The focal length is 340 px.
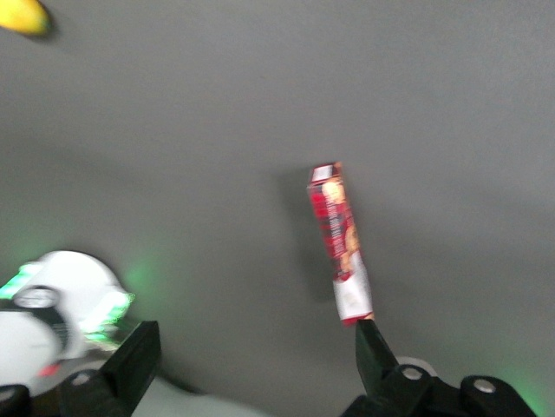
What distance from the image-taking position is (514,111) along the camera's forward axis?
1.460ft

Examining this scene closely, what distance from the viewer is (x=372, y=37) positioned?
430 mm

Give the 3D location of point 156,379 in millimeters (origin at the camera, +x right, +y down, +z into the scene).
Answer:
(-269, 361, 727)

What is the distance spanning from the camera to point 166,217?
1.891 ft

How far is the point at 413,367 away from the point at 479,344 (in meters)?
0.600

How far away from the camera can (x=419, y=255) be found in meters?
0.541

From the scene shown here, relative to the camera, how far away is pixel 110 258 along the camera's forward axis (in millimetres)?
623

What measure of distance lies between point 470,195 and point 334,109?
0.240 meters

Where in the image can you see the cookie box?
(341,247)

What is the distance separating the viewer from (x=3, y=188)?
593 mm

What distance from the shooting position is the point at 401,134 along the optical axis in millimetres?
474

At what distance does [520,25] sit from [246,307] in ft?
1.897

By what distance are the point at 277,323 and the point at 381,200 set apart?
0.995 feet

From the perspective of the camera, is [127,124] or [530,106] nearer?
[530,106]

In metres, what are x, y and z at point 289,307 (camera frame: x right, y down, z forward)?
(0.017, 0.172, 0.616)

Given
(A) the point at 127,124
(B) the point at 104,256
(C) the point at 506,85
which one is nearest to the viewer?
(C) the point at 506,85

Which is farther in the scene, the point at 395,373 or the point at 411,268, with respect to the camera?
the point at 411,268

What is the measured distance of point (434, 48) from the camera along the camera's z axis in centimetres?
42.4
